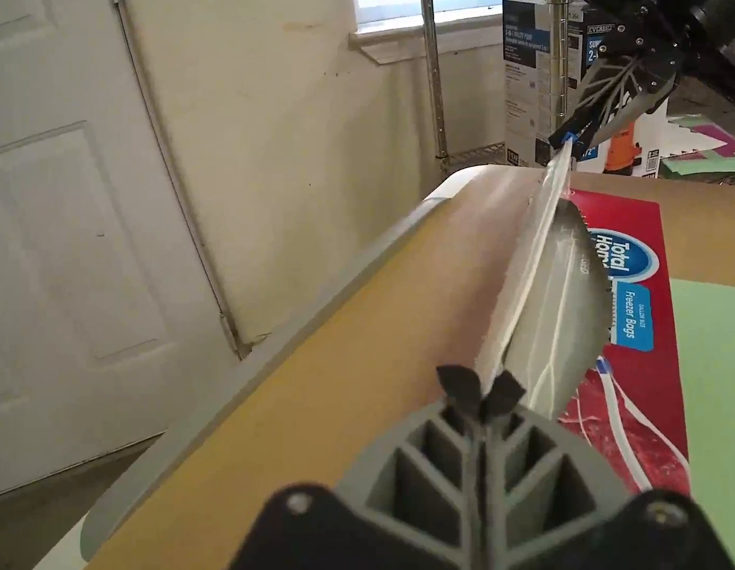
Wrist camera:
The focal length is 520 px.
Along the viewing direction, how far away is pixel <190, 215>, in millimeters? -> 1125 mm from the camera.
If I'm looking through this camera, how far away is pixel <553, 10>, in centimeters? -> 61.8 cm.
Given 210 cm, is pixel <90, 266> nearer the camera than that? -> yes
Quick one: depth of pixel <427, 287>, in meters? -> Looks like 0.391 m.
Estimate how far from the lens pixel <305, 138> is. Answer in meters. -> It's 1.107 m away.
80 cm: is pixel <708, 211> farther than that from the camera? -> no
